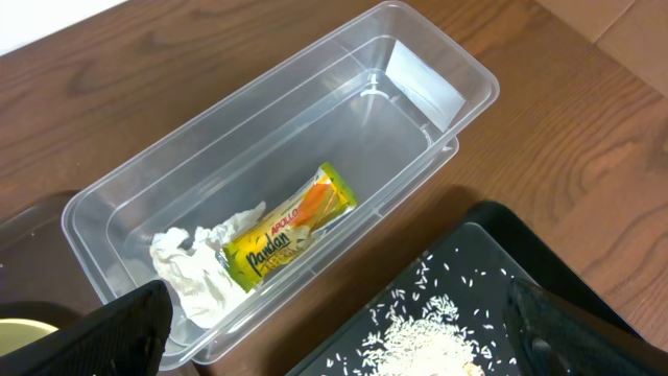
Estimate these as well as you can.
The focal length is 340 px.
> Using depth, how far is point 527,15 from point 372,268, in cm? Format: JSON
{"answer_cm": 41}
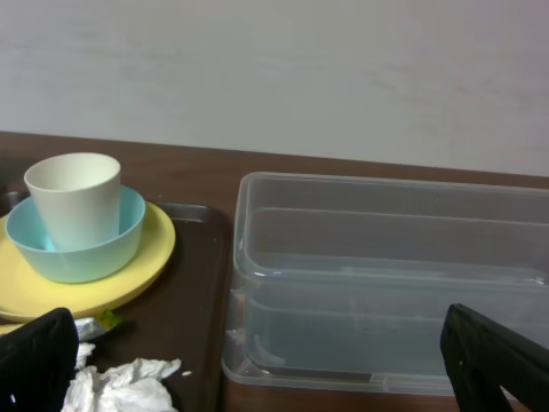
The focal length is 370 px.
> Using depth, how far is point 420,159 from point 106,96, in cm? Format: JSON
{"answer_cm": 50}
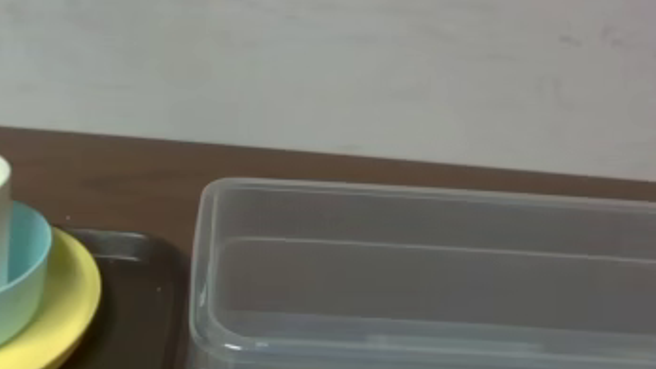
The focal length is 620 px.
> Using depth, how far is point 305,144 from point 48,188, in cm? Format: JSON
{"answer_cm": 25}
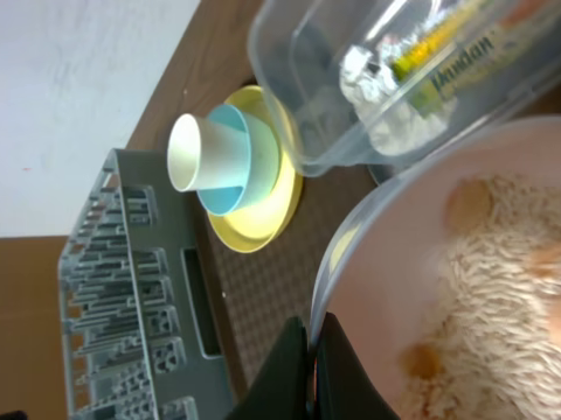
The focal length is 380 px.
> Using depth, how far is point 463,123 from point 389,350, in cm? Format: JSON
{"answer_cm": 19}
